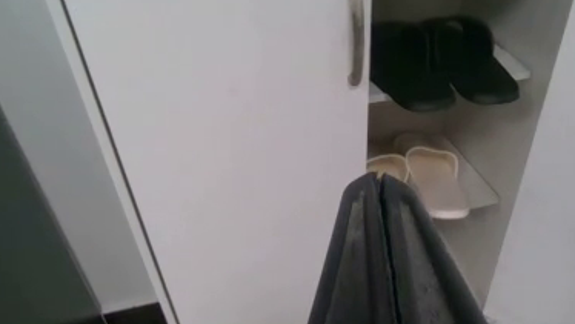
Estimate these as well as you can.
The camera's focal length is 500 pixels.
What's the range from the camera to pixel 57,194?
About 71.8 centimeters.
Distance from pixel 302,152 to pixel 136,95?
About 15.1 centimeters.
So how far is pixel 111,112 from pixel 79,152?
About 30.6 centimeters.
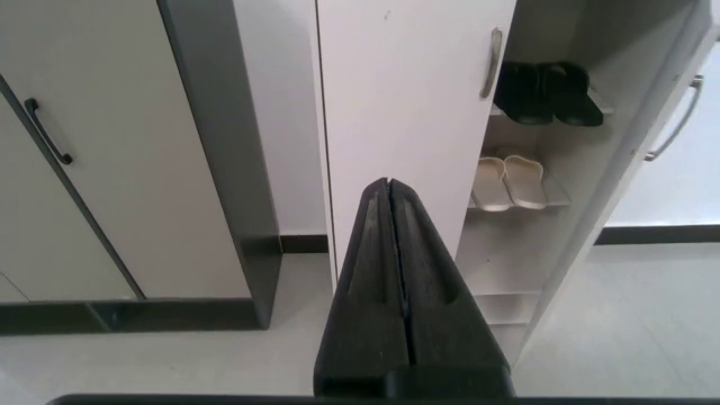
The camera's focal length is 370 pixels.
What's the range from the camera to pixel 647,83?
About 48.8 centimeters.
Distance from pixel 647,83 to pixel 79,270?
About 94.7 centimeters.
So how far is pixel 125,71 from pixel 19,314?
About 64.9 centimeters.
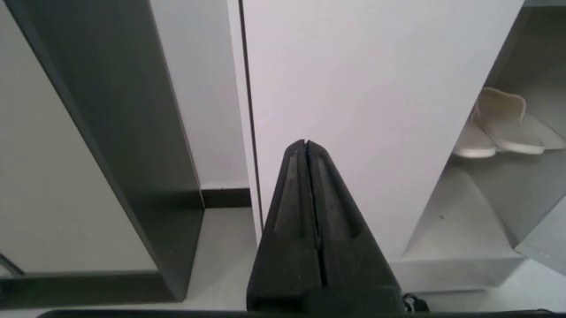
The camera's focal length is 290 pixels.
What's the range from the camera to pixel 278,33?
About 23.3 centimeters.
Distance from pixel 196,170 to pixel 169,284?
About 24.6 centimeters.
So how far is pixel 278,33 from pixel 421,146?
About 19.6 centimeters.
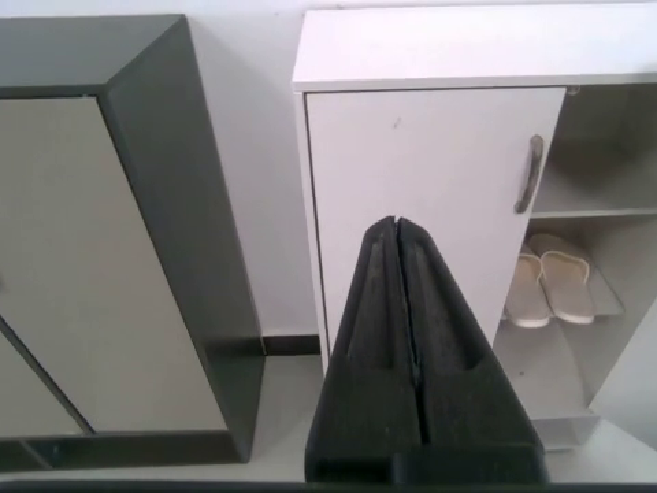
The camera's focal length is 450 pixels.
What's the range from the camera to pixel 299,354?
About 97.4 centimeters.
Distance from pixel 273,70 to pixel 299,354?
About 59.7 centimeters.
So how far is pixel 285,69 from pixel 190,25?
About 12.3 centimeters.
